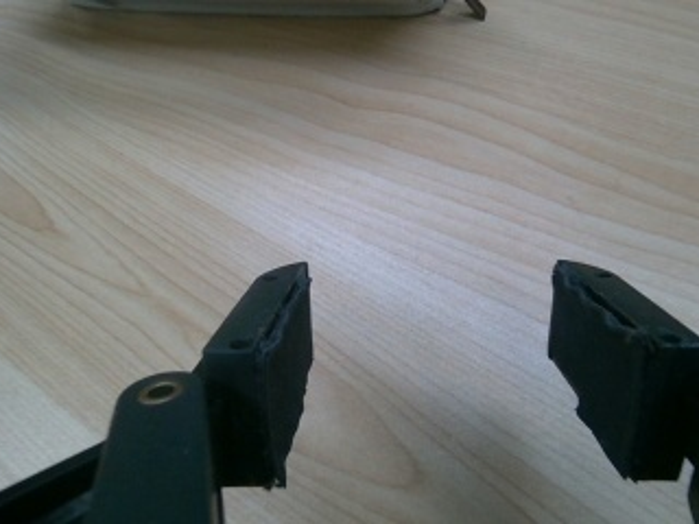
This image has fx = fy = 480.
> Can you measure pixel <73, 492> to pixel <475, 424>? Give it in centimetres. Round it.
9 cm
> Less than 30 cm between the lens and pixel <464, 420>?
yes
> Where along the depth axis is pixel <134, 145>, counting from the camera? Give it in centimetres. Round it.
20 cm
> please estimate depth for pixel <475, 424>
Give it in centimetres. Round it.
12 cm
> Please tell me the depth of pixel <73, 492> as seen from the camera. Give it in centimetres. Round it.
7 cm
> Which is farther away in this picture, pixel <610, 234> or pixel <573, 453>?
pixel <610, 234>
> Find the distance between pixel <22, 313> and the camera. Give it in centimetres. Round it.
16 cm
